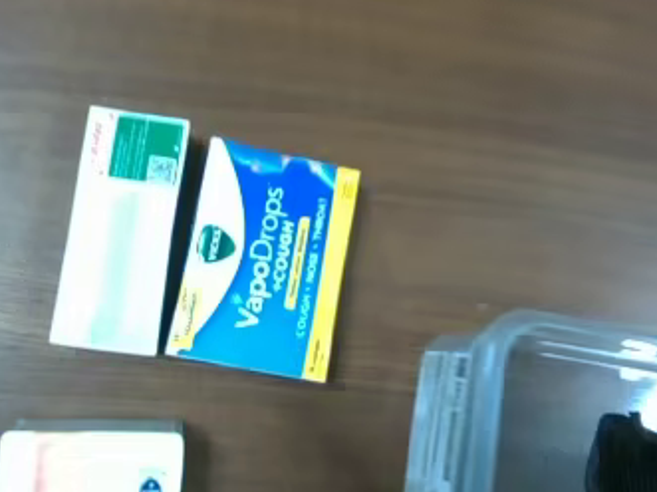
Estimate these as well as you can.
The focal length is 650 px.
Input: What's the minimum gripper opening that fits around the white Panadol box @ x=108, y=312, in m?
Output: Roughly 0.049 m
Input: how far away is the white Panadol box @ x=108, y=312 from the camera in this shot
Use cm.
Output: Roughly 30.9 cm
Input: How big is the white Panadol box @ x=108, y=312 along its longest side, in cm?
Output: Roughly 11.9 cm
